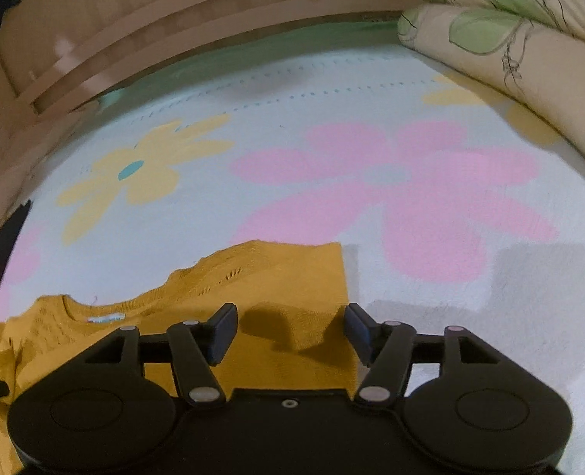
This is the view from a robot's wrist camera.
### What distance separates the spot at [461, 92] from the spot at [81, 325] (cm)?
~50.9 cm.

### distance camera the spot at [350, 133]
Report lengths in cm.
~28.3 cm.

### Which is more close to camera, the spot at [125, 356] or the spot at [461, 92]?
The spot at [125, 356].

### Does the spot at [442, 209] lie beyond 8.2 cm of the camera?
Yes.

